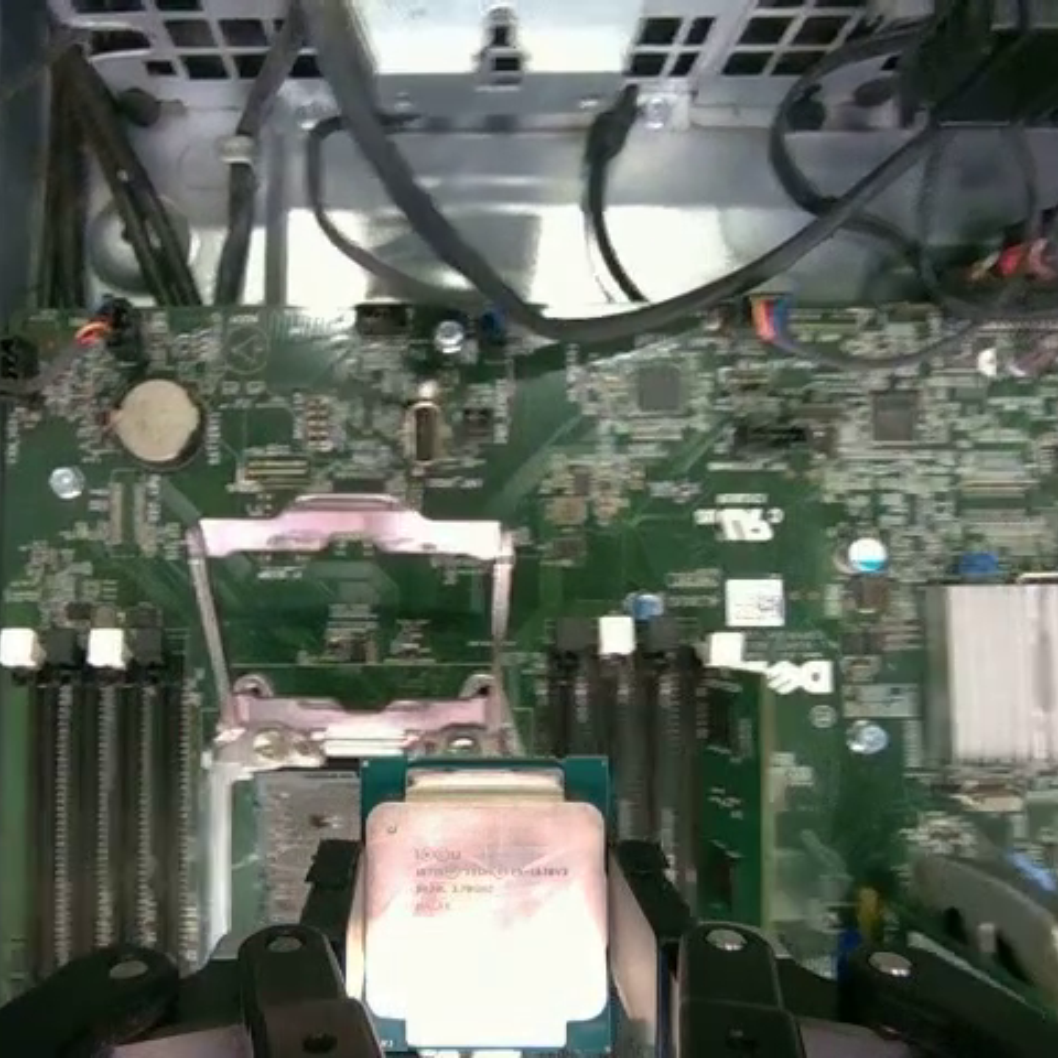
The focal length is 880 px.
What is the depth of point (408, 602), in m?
0.21
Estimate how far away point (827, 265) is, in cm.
22.9
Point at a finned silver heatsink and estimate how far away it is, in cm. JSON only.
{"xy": [1032, 682], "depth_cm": 20.1}
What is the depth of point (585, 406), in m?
0.22
